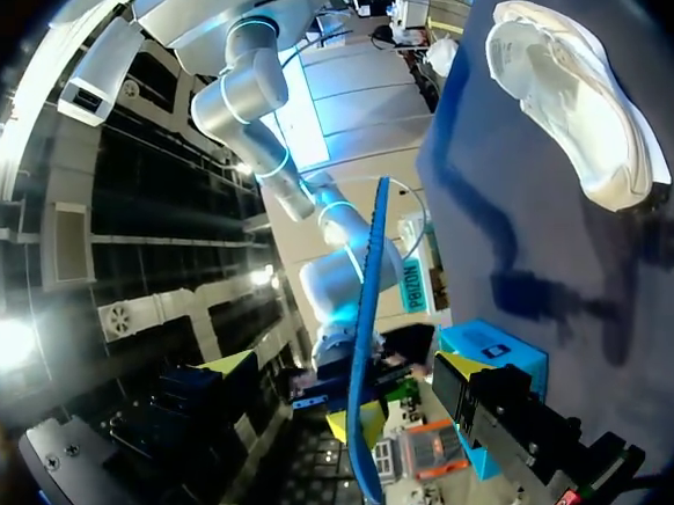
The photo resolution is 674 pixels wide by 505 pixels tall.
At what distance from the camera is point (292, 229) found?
7.524 feet

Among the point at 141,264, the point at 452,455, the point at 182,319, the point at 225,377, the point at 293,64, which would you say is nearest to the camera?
the point at 225,377

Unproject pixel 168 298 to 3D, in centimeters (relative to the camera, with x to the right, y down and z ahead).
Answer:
(-293.5, 75.5, 347.0)

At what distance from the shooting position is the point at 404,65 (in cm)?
205.4

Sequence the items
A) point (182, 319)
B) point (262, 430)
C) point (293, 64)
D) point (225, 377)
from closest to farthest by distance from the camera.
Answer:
point (225, 377) → point (293, 64) → point (182, 319) → point (262, 430)

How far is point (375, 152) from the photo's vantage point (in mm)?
2110

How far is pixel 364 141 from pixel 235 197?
15.805 ft

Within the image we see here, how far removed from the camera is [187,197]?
4.294 meters

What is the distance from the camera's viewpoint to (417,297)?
5.724ft

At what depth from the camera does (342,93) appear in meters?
2.120

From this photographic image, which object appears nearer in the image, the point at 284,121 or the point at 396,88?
the point at 284,121

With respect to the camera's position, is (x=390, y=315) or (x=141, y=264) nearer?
(x=390, y=315)

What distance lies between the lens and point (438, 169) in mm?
744

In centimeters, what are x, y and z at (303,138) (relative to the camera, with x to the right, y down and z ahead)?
(-27.3, -92.7, 182.8)

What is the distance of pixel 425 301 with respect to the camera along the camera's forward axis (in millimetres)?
1728

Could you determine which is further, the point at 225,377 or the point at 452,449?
the point at 452,449

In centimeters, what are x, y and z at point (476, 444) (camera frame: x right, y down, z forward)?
(4.7, 6.5, 5.4)

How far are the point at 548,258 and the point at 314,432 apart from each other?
277.14 inches

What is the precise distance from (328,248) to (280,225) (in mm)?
506

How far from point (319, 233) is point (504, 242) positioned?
6.328 feet

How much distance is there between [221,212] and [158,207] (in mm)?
1869

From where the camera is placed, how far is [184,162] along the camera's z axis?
4292mm

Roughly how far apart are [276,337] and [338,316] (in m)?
6.505
